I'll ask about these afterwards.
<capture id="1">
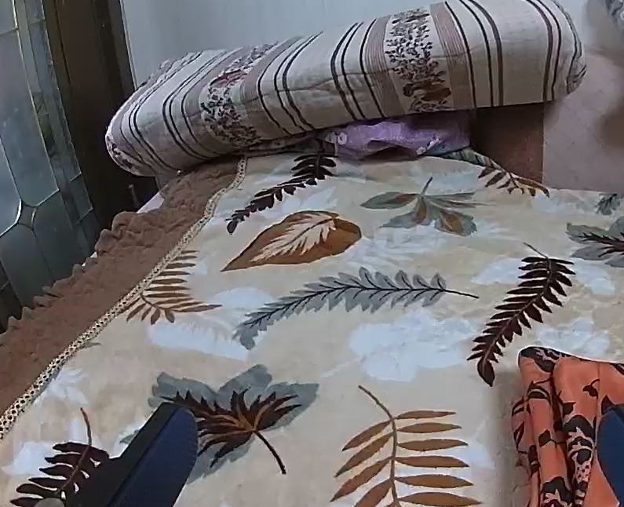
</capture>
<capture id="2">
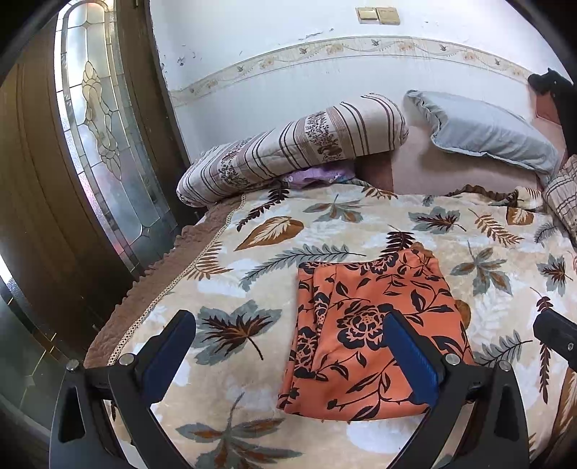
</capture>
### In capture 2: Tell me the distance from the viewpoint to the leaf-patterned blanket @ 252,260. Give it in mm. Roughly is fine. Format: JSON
{"estimate_mm": 476}

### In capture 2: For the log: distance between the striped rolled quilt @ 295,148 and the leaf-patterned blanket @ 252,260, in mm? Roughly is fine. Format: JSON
{"estimate_mm": 300}

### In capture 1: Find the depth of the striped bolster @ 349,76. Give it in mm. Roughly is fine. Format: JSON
{"estimate_mm": 600}

